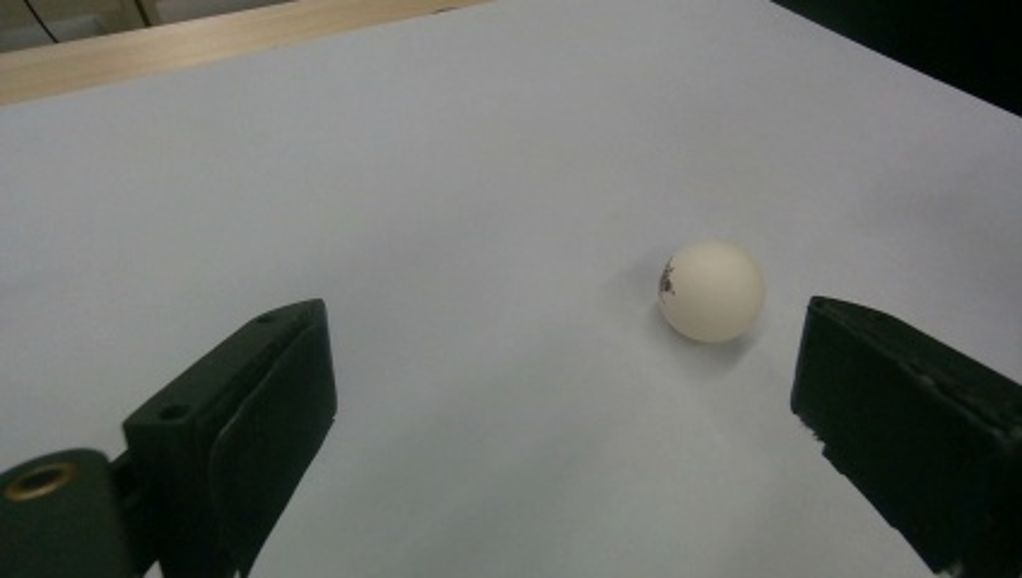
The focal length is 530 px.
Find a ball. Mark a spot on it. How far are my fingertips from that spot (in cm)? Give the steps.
Where the fingertips would meet: pixel (555, 323), depth ≈ 11.4 cm
Ball: pixel (712, 290), depth ≈ 19.1 cm
Ahead = object depth − fingertip depth = 19.1 − 11.4 = 7.7 cm
Right of the fingertips ≈ 6.4 cm
Down from the fingertips ≈ -0.7 cm
Total distance = √(ahead² + right² + down²) = √(7.7² + 6.4² + (-0.7)²) = 10.0 cm
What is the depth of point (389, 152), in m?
0.269
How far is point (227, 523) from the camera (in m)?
0.062
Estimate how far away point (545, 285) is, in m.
0.227
